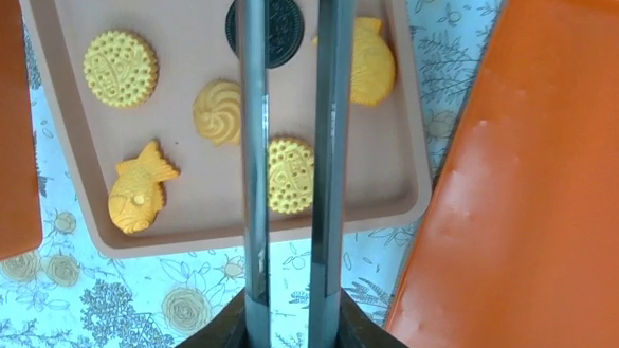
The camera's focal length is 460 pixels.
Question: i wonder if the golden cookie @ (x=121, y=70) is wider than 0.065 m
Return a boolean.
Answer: False

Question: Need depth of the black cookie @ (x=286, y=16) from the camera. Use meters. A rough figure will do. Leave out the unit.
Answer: 0.27

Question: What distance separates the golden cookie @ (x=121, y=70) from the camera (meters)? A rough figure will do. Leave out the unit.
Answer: 0.29

